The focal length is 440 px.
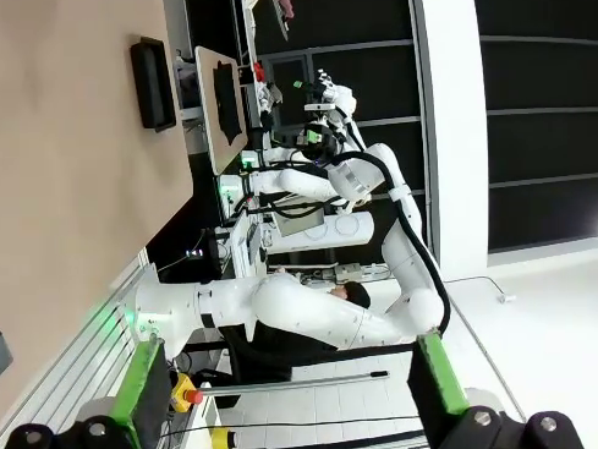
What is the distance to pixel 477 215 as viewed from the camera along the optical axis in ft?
15.803

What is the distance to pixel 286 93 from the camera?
15.204ft

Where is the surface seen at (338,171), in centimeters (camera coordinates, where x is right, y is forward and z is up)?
(10.0, 112.6, 13.4)

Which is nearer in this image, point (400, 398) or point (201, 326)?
point (201, 326)

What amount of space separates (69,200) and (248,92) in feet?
12.081

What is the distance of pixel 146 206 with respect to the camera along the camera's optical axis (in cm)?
78.3

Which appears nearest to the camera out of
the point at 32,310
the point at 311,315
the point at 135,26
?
the point at 32,310

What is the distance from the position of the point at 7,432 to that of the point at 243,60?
14.153ft

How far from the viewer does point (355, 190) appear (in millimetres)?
1136

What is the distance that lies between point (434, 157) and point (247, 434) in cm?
334.9

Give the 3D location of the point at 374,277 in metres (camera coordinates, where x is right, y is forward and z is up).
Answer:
(0.891, 5.137, -0.618)

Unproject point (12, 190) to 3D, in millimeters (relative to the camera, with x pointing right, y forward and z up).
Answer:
(-297, 394, 36)

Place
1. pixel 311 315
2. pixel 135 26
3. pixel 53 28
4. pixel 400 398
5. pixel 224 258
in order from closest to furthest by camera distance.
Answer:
pixel 53 28 < pixel 135 26 < pixel 311 315 < pixel 224 258 < pixel 400 398

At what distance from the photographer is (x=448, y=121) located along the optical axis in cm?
445.0

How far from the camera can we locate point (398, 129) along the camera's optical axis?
471.4cm

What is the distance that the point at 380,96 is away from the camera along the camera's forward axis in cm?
459.1

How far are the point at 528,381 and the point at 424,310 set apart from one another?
3.015m

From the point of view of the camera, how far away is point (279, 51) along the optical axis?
4463 mm

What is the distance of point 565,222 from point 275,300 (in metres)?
5.388

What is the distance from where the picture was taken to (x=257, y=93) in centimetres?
396.9

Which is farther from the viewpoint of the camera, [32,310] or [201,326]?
[201,326]

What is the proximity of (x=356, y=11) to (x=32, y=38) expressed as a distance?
4444 millimetres

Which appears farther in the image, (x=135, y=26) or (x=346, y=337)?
(x=346, y=337)
